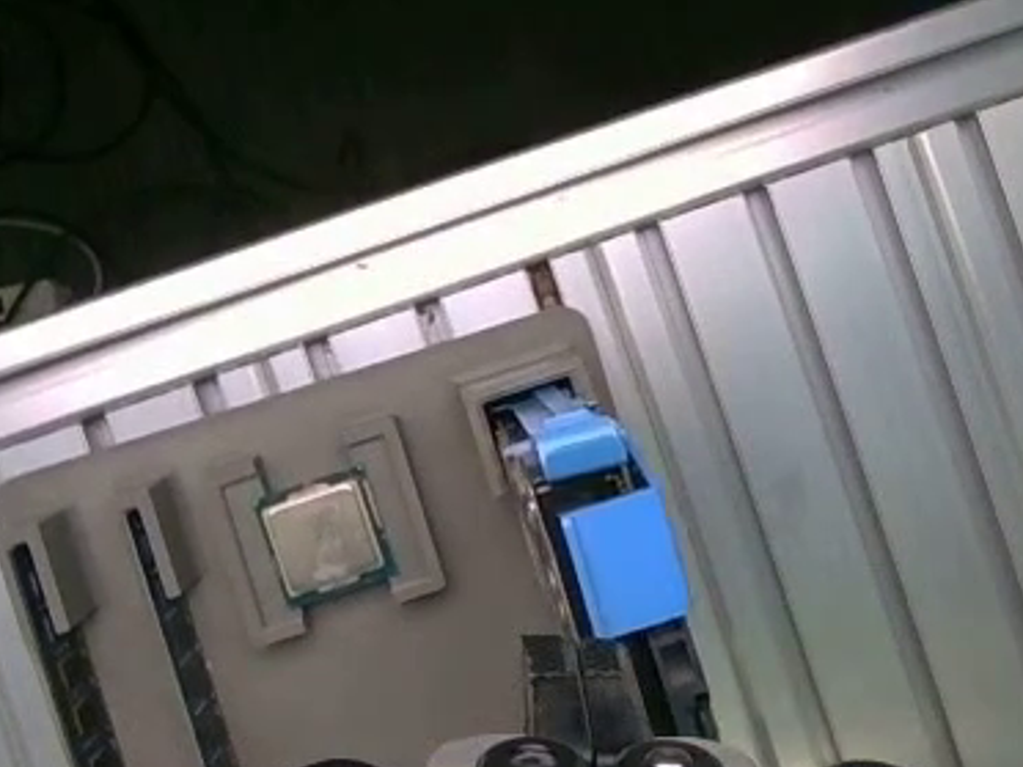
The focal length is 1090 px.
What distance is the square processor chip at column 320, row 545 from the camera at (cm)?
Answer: The depth is 34.8 cm.
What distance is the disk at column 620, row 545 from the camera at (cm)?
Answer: The depth is 21.3 cm.
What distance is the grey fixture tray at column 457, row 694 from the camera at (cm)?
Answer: The depth is 36.0 cm.
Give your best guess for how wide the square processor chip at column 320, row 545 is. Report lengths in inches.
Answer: Around 1.3 in, I'd say.
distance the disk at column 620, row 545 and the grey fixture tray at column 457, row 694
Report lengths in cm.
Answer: About 17.5 cm.
